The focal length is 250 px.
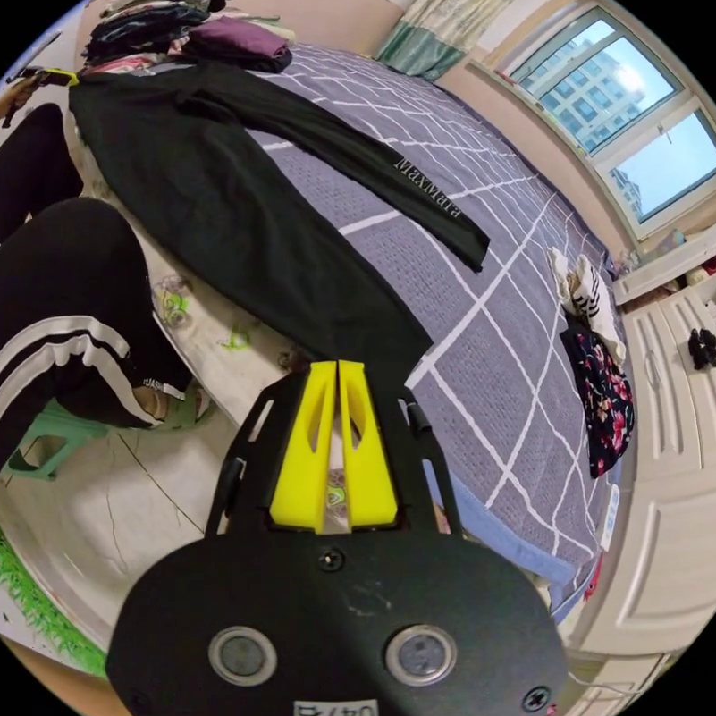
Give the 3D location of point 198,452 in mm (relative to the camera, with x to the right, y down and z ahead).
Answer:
(-399, 236, 528)

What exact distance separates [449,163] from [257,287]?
0.627 metres

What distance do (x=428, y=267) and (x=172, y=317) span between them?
0.300 metres

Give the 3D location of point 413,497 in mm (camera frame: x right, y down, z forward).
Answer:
(16, 38, 62)

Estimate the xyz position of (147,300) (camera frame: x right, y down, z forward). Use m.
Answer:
(-0.186, -0.053, 0.173)

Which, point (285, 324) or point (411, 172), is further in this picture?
point (411, 172)

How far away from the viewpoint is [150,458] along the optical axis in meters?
0.467

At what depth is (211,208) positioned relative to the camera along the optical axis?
0.205 m

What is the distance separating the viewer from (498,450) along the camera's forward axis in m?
0.274

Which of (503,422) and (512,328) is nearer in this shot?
(503,422)

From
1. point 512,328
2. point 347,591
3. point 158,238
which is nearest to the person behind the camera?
point 347,591

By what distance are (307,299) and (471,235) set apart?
352mm

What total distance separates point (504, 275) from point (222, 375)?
475mm

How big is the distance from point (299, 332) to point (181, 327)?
0.106 m

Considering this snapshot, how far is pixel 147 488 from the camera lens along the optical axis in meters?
0.443

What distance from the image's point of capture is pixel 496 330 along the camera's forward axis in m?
0.343

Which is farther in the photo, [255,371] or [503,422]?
[503,422]

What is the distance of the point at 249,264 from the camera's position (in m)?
0.208

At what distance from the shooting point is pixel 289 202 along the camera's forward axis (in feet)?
0.795

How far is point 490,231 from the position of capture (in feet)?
1.487

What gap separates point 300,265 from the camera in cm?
22.7

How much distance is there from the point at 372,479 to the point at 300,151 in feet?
1.348

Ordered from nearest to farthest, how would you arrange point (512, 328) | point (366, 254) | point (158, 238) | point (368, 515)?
point (368, 515) → point (158, 238) → point (366, 254) → point (512, 328)
